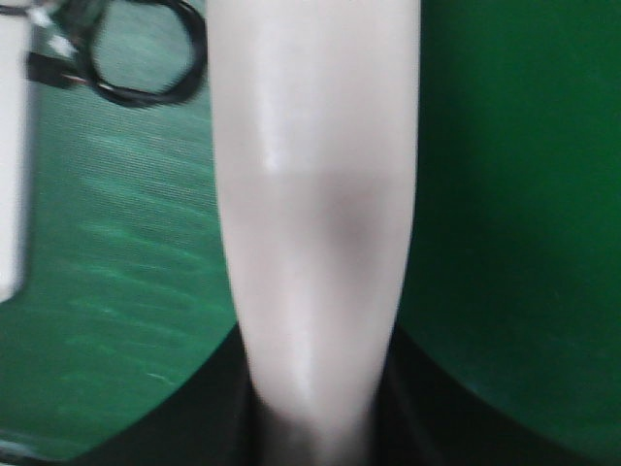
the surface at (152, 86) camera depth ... 20 centimeters
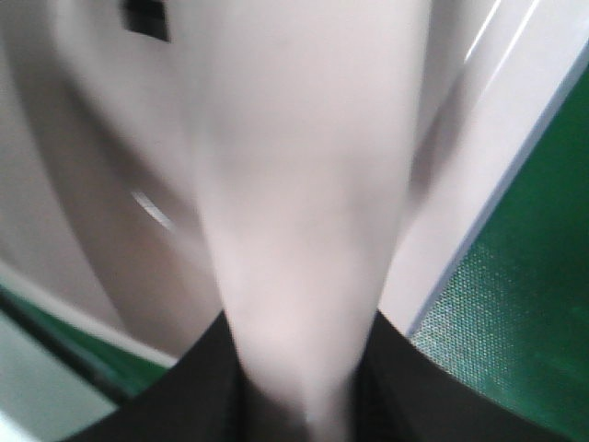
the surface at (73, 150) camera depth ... 17 centimeters
